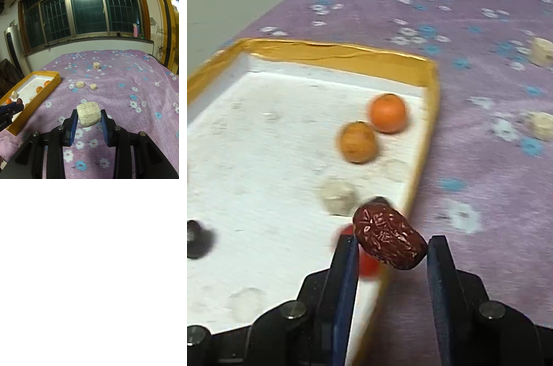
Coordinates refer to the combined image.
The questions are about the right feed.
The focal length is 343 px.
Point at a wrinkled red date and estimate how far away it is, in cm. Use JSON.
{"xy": [388, 235], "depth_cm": 11.2}
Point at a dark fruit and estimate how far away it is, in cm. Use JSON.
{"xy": [191, 240], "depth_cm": 18.1}
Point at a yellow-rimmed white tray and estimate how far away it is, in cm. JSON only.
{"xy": [429, 120], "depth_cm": 23.9}
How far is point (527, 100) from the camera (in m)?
0.33
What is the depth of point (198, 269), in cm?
18.2
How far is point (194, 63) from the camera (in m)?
1.57
